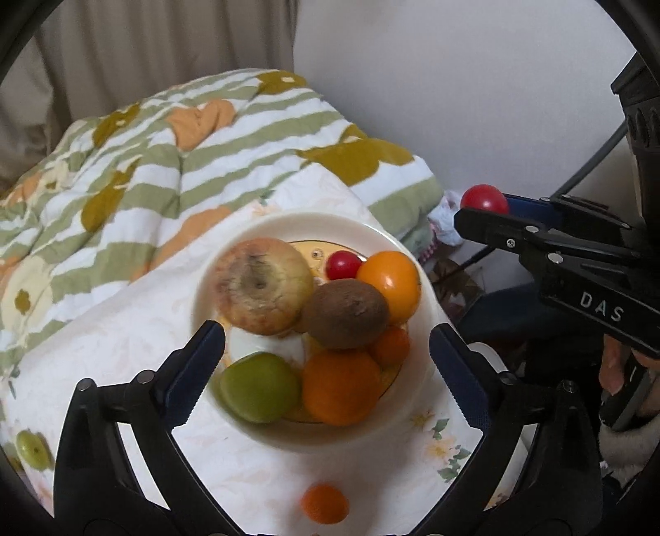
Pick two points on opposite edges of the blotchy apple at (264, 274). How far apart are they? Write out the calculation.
Real size ≈ 6.6 cm
Edge pixels: (238, 328), (282, 241)
Size in pixels = sqrt((282 - 238)^2 + (328 - 241)^2) = 97 px
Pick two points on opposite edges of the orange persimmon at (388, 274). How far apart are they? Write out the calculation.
Real size ≈ 5.4 cm
Edge pixels: (373, 254), (415, 312)
Size in pixels = sqrt((415 - 373)^2 + (312 - 254)^2) = 72 px
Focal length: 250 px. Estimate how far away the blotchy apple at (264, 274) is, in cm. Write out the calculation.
Distance = focal length * real size / size in pixels = 250 * 6.6 / 97 = 17.0 cm
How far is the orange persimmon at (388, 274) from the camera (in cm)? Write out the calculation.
Distance = focal length * real size / size in pixels = 250 * 5.4 / 72 = 18.8 cm
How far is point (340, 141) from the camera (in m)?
0.576
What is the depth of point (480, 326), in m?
0.459
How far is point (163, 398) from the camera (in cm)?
5.6
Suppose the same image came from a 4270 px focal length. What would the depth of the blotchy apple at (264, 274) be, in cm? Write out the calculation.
Distance = focal length * real size / size in pixels = 4270 * 6.6 / 97 = 290.5 cm
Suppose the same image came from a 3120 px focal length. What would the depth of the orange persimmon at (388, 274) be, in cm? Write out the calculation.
Distance = focal length * real size / size in pixels = 3120 * 5.4 / 72 = 234.0 cm
